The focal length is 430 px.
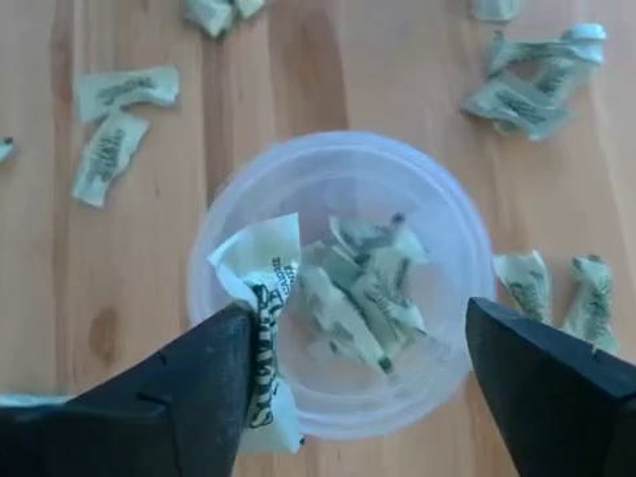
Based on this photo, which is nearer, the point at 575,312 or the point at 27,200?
the point at 575,312

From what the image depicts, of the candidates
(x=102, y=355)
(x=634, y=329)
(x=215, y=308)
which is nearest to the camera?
(x=215, y=308)

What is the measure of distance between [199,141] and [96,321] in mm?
122

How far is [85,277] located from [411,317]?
19.2 centimetres

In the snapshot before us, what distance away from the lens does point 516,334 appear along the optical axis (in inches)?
3.22

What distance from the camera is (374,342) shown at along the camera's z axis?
0.19m

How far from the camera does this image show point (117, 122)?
26.7cm

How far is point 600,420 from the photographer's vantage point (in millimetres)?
60

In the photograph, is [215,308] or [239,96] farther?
[239,96]

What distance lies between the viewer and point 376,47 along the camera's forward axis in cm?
25.5

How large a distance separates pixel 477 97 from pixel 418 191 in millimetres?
104

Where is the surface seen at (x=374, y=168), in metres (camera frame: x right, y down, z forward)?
(0.023, -0.028, 0.175)

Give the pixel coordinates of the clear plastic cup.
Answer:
(341,284)

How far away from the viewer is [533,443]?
0.08 meters

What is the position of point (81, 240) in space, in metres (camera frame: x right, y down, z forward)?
(-0.143, 0.001, 0.263)

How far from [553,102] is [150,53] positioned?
0.795ft

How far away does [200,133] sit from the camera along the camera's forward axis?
10.36 inches

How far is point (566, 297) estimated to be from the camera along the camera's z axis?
215mm
